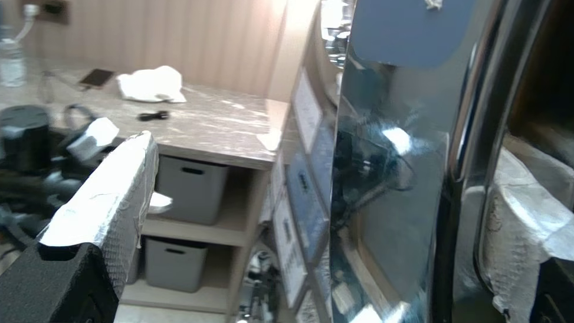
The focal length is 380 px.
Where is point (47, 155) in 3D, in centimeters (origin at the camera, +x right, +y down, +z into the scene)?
(-30.2, -0.8, 46.7)

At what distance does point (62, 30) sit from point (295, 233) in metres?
1.290

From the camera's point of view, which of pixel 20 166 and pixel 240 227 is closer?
pixel 20 166

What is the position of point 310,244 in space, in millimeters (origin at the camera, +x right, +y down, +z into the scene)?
(41, 145, 683)

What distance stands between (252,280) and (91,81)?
93.2cm

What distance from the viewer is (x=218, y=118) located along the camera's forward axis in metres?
1.372

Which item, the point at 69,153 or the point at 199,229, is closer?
the point at 69,153

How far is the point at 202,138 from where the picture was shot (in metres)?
1.235

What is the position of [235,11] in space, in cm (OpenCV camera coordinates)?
(-19.8, -57.8, 145.8)

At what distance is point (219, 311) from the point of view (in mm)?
1656

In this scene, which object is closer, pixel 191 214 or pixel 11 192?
pixel 11 192

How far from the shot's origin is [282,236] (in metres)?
0.862

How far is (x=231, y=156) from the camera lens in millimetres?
1189

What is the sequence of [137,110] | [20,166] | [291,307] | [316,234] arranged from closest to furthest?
[20,166] → [316,234] → [291,307] → [137,110]

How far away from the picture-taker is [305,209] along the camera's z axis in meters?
0.728

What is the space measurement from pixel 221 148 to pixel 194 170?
16.5 cm

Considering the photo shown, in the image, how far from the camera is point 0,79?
1.235 m

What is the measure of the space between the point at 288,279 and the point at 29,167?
515 mm

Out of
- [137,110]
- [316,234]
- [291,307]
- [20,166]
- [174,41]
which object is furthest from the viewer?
[174,41]

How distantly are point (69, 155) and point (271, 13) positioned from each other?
1170 millimetres

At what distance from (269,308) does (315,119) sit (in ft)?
1.759

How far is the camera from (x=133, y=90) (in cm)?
134.1

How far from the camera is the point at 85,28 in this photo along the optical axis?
4.736ft
